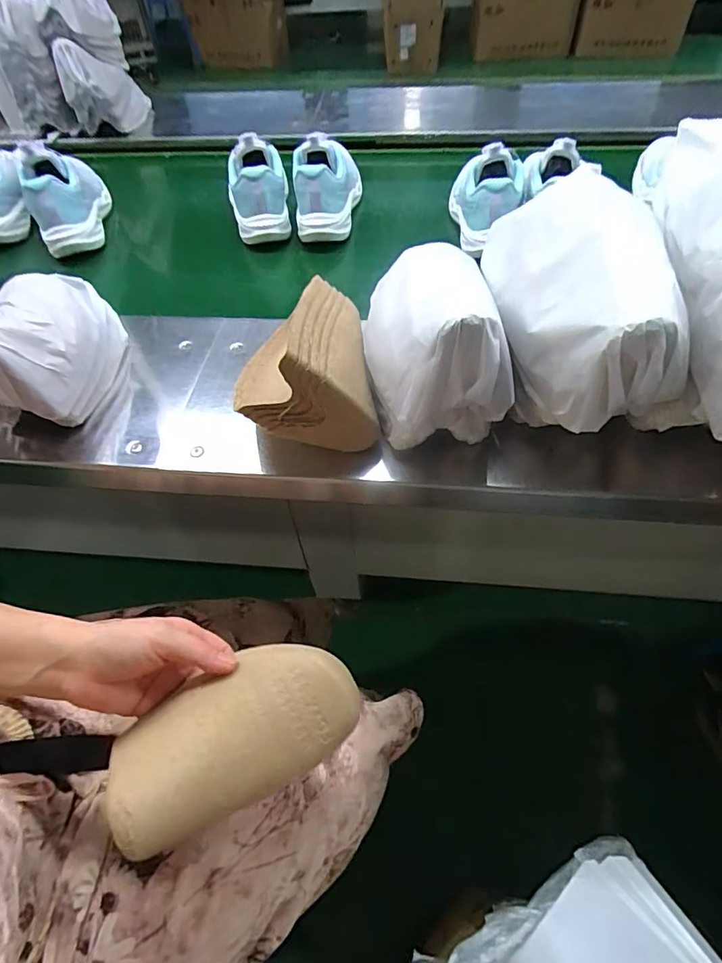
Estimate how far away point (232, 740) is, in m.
0.333
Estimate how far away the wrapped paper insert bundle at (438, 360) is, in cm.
43.7
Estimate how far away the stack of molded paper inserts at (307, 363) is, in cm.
45.7
